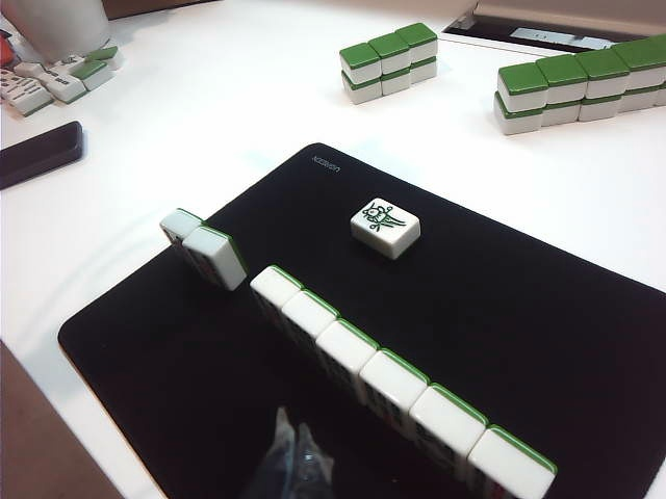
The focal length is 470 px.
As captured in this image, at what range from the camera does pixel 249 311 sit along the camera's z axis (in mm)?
347

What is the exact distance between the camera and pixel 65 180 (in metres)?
0.518

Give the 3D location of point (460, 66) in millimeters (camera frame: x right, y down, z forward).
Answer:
(136, -205, 533)

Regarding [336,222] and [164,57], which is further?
[164,57]

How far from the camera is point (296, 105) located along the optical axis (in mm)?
540

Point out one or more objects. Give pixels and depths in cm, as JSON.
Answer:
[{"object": "black mat", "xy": [540, 311], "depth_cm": 30.4}, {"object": "mahjong tile", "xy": [387, 225], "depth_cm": 34.9}, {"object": "hand cards", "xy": [401, 391], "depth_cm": 23.8}]

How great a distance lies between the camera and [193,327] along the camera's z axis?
0.346m

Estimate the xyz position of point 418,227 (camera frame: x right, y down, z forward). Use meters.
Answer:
(0.060, -0.016, 0.353)

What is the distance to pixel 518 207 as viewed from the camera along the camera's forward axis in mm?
373

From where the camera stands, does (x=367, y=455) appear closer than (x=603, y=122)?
Yes

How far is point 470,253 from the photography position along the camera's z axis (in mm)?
346

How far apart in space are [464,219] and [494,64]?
0.807ft

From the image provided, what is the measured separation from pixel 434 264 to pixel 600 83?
0.222 m

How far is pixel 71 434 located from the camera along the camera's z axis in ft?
1.066

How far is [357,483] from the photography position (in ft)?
0.835

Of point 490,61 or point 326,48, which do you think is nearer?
point 490,61

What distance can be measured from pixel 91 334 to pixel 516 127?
396mm

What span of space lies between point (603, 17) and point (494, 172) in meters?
0.297
